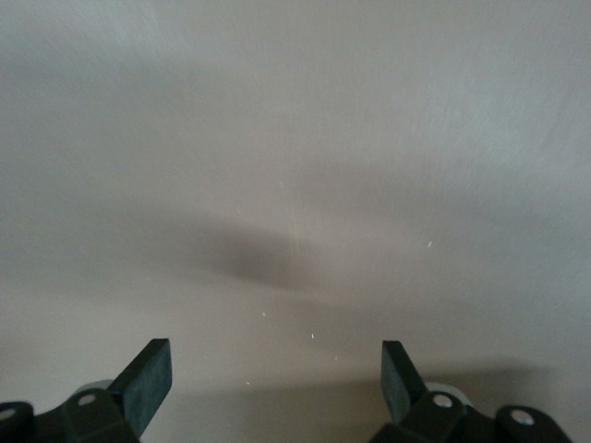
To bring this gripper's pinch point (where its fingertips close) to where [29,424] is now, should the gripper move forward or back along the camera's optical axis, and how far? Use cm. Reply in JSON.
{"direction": "back", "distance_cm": 6.7}

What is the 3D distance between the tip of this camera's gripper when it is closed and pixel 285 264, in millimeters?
67

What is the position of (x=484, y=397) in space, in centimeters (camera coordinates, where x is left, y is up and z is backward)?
(-13.2, -12.2, -25.2)

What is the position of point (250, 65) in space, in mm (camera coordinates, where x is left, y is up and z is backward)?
(25, 82, -183)

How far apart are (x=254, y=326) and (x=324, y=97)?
0.481 ft

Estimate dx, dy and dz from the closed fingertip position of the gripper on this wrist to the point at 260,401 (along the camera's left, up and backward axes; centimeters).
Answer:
(1.6, -6.3, -8.9)

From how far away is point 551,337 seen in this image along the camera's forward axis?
0.236m

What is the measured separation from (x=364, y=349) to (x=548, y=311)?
122 mm

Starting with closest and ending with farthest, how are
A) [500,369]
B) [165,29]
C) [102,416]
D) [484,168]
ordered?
[102,416]
[165,29]
[484,168]
[500,369]

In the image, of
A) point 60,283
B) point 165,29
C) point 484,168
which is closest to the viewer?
point 165,29

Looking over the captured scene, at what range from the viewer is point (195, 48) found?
0.593 ft

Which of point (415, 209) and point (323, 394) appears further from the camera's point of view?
point (323, 394)

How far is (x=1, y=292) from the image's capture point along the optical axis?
0.225 meters

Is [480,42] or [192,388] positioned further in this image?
[192,388]

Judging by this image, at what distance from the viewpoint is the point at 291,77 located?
185 millimetres

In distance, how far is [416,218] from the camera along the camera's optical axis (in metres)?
0.209

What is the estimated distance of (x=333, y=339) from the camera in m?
0.236

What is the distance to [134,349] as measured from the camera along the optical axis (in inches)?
9.39

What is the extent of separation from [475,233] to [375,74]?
11.0cm

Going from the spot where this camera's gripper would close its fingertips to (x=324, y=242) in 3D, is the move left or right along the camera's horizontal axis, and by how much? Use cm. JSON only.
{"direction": "right", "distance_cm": 2.6}

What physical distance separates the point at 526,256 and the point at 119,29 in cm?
26.0

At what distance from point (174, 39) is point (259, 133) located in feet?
0.204

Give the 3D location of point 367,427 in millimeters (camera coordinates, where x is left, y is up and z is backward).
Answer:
(-51, -149, -262)

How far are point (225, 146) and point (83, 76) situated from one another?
81 millimetres

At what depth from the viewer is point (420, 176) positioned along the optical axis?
0.661 ft

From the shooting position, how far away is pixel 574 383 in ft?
0.817

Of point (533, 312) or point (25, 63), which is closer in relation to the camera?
point (25, 63)
